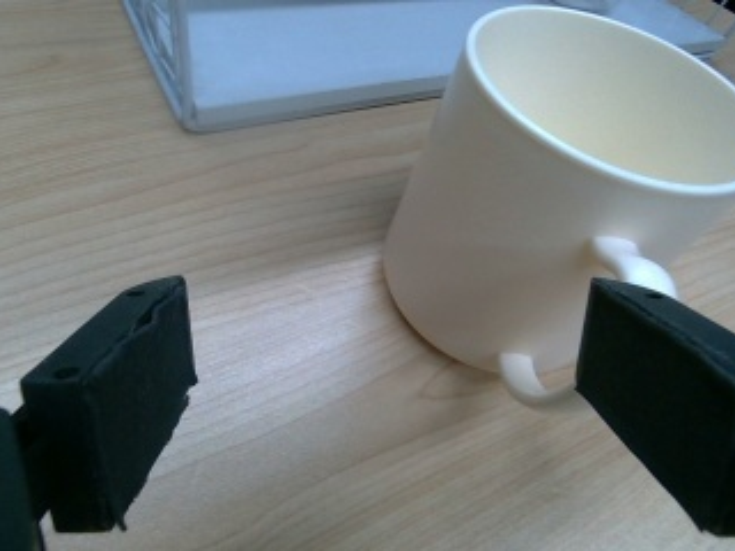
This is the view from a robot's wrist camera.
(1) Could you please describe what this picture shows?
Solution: A cream-white mug stands on a light wooden surface between two dark gripper fingers, with a pale rack or tray behind it.
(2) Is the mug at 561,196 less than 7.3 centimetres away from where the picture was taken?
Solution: Nope.
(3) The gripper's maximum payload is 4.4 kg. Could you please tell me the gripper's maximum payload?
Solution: 4.4 kg
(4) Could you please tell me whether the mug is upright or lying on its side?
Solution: Upright
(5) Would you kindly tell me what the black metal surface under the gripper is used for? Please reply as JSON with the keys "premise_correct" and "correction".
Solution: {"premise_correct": false, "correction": "The surface is not black metal; it is light-coloured with a wood grain, and its use can't be told for sure from the photo."}
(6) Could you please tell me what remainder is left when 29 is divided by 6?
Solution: The remainder is 5.
